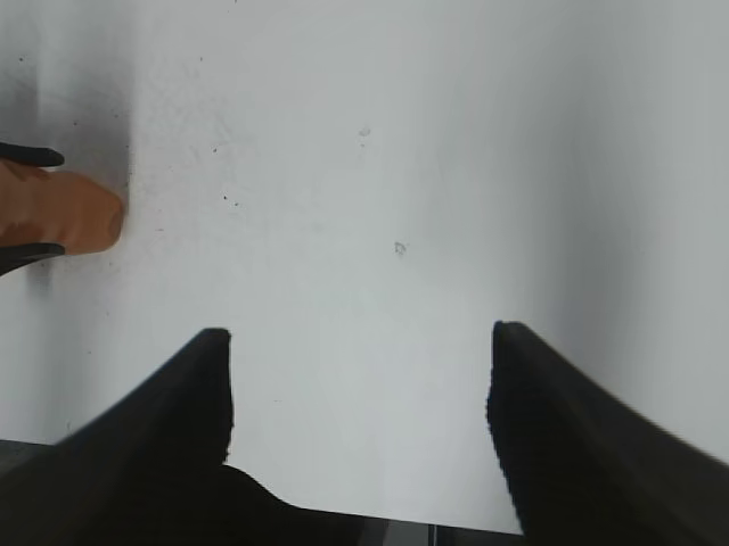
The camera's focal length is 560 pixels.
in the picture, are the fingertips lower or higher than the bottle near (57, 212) Lower
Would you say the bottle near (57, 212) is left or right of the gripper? Left
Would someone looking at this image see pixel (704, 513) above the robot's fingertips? No
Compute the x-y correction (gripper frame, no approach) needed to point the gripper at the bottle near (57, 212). 18.9 centimeters left, then 5.2 centimeters down
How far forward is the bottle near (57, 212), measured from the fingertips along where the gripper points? About 24.3 centimeters
